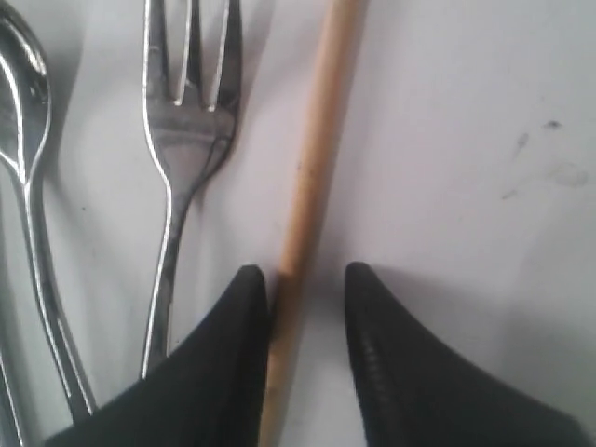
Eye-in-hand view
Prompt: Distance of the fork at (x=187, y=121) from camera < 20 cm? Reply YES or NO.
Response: YES

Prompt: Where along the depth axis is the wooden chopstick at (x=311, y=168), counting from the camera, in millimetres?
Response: Around 119 mm.

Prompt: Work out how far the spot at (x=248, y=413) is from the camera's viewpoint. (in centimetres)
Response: Roughly 9.1 cm from the viewpoint.

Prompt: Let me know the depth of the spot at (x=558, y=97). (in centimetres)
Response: Maybe 11.4 cm.

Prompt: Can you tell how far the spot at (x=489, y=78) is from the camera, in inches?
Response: Maybe 4.5 in.

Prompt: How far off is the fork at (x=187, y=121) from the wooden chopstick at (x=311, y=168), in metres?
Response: Roughly 0.033 m.

